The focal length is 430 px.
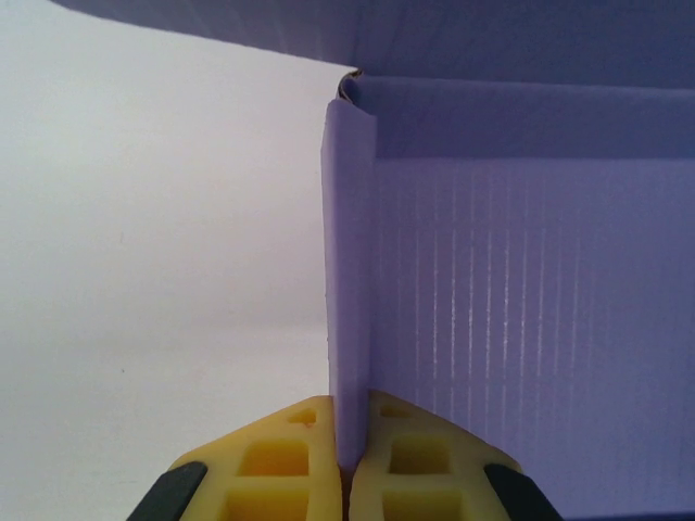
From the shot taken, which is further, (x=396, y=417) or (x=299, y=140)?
(x=299, y=140)

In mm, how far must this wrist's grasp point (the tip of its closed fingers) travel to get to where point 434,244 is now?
81

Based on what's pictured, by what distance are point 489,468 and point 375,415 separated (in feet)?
0.08

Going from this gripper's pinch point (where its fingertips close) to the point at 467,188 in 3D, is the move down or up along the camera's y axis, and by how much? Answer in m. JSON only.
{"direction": "up", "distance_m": 0.061}

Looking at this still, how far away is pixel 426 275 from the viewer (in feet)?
0.51

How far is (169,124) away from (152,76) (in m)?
0.04

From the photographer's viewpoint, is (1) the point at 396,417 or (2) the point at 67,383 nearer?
(1) the point at 396,417

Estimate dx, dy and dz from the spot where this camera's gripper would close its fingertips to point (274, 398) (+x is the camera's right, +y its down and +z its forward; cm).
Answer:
(-4.0, 4.0, 13.8)

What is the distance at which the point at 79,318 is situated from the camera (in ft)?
0.76

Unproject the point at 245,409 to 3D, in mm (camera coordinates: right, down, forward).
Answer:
(-52, 80, 226)

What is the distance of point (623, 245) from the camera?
162mm

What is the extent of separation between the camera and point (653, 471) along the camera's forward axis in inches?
6.36

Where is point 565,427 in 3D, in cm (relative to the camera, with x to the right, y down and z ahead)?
(8.3, 6.2, 15.8)

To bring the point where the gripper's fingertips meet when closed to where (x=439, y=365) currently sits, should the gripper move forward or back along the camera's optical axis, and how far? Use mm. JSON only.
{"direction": "forward", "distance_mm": 62}

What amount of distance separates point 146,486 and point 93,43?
0.30 meters

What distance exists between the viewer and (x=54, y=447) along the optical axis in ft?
0.68

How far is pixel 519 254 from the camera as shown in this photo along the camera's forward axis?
158 mm

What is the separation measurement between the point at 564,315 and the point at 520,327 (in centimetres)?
1.8

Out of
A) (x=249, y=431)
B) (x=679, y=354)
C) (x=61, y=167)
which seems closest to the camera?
(x=249, y=431)

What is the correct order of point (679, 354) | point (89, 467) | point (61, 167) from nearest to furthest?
1. point (679, 354)
2. point (89, 467)
3. point (61, 167)

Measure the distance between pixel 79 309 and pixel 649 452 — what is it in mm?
277

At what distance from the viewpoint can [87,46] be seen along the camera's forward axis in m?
0.30

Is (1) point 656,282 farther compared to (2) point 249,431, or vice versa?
(1) point 656,282

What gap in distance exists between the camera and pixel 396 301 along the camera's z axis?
0.15 metres

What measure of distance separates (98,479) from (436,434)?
205 mm

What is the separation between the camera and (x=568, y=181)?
6.28 inches

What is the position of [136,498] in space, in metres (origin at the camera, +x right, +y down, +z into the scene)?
(-0.101, 0.115, 0.204)
